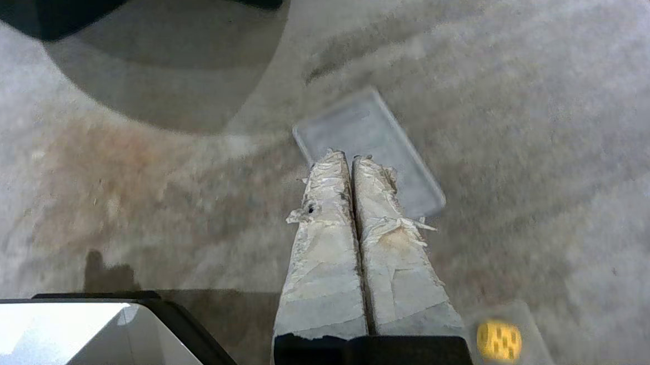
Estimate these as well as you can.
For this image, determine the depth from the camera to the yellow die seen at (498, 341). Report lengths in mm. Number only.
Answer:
542
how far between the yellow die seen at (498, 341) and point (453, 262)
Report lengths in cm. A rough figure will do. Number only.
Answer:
14
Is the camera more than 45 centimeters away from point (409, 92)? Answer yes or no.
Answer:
yes
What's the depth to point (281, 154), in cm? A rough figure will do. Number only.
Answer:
70
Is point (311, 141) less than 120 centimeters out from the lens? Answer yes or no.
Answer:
yes
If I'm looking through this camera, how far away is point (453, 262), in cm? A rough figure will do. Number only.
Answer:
63
